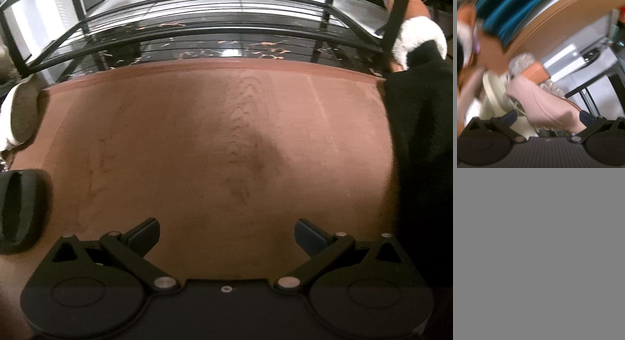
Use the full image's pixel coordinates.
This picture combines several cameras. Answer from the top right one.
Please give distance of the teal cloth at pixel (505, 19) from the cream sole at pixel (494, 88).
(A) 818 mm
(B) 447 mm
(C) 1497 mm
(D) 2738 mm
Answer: B
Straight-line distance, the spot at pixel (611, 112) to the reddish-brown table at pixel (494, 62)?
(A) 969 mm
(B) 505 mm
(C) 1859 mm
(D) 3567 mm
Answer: C
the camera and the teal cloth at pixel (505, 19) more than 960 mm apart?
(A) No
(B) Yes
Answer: A
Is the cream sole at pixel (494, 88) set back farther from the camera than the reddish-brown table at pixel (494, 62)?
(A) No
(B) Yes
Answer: A
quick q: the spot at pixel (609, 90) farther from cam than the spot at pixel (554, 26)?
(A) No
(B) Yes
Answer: B
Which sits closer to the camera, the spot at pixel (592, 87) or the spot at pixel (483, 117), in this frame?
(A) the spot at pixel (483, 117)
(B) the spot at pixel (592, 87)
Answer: A
